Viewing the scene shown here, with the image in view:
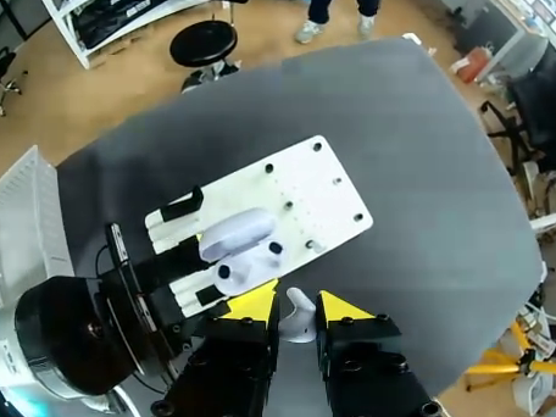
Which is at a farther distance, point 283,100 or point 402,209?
point 283,100

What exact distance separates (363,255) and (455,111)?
378 mm

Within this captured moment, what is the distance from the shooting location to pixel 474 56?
1.24 metres

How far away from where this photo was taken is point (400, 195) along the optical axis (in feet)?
1.23

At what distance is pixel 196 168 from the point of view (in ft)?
1.23

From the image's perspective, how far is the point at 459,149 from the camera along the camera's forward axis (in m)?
0.40

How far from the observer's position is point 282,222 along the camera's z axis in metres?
0.35

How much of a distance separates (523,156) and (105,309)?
7.362 feet

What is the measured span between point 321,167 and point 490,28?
2.16 m

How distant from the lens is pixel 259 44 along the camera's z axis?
1.39 metres

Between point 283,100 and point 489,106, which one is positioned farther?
point 489,106

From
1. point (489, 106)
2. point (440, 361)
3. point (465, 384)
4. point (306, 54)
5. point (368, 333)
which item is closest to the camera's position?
point (368, 333)

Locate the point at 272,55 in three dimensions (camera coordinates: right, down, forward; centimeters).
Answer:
(-5.5, -92.5, 137.1)

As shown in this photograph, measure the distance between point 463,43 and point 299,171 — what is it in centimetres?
233.4

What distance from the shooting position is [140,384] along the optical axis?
0.948 ft

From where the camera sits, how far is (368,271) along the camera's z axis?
1.132 feet

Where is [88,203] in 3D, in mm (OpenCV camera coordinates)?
(-327, -7, 355)
